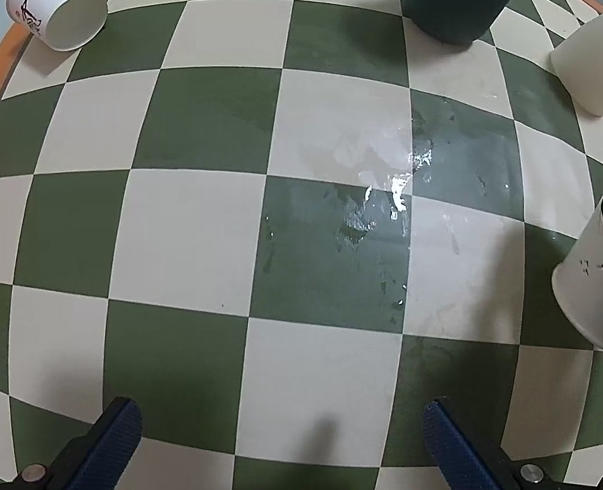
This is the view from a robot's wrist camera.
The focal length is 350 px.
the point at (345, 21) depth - 21.6 cm.
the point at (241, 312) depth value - 17.5 cm.
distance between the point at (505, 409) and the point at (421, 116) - 19.0 cm.
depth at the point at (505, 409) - 17.1 cm.
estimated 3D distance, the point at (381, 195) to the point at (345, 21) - 14.0 cm.
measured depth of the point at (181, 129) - 19.3 cm.
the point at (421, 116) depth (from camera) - 20.2 cm.
